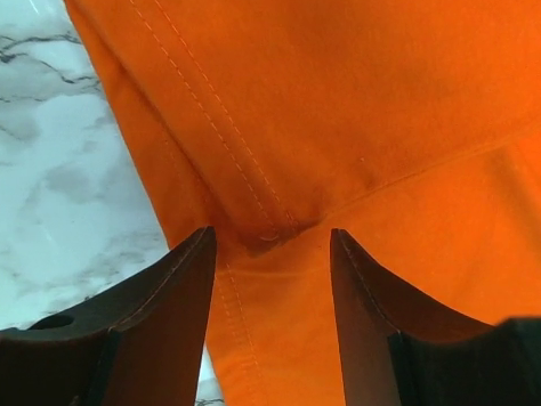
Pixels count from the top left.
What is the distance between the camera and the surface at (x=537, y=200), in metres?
0.169 metres

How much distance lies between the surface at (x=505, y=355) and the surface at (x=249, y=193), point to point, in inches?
5.0 inches

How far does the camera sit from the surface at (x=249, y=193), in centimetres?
15.6 centimetres

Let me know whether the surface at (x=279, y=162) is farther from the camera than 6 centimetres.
yep

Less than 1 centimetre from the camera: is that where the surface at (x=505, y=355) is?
nope

